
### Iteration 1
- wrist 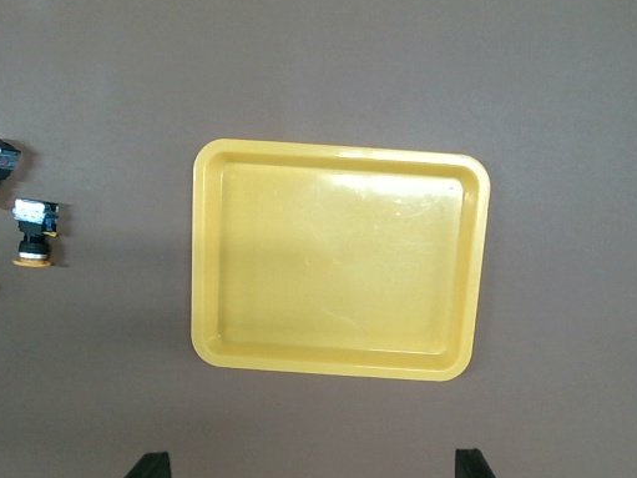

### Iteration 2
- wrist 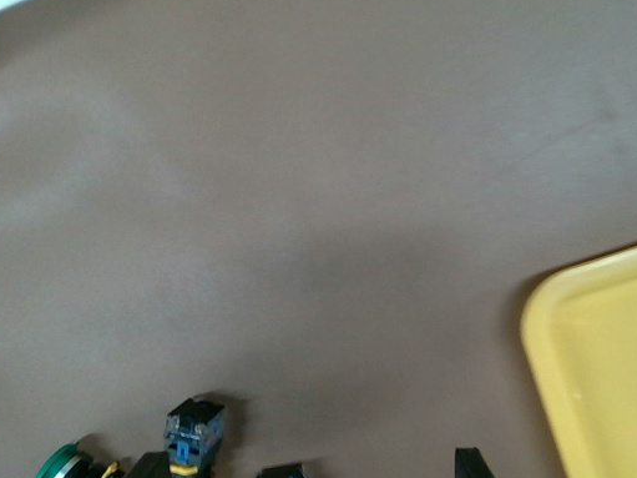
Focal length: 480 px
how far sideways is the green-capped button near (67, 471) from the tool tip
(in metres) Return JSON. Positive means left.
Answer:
{"left_m": 0.196}
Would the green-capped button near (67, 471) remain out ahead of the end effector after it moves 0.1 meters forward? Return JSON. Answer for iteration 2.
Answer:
{"result": true}
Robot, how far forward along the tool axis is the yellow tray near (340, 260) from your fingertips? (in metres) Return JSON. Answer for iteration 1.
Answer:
{"result_m": 0.424}
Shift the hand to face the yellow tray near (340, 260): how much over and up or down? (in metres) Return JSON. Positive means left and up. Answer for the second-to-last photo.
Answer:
{"left_m": -0.009, "up_m": 0.038}
